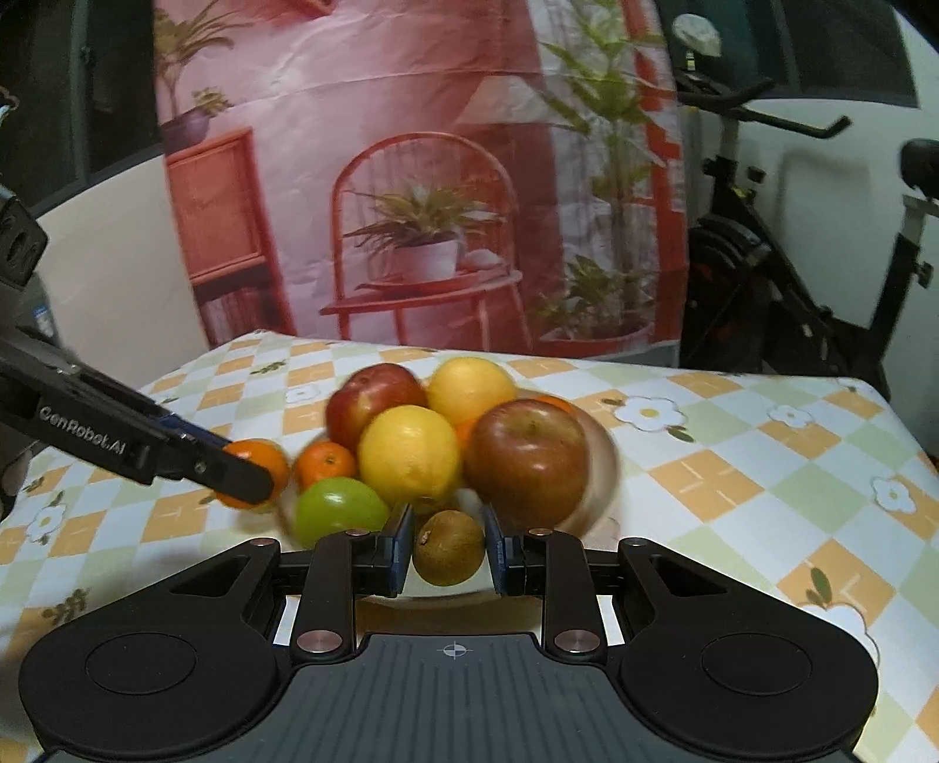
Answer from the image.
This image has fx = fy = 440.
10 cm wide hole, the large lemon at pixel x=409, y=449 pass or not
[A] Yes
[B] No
A
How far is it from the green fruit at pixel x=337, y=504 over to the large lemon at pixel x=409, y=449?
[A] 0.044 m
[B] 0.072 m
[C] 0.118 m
A
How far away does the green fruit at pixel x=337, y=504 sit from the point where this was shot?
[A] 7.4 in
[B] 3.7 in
A
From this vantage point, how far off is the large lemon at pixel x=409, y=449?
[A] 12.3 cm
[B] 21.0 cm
B
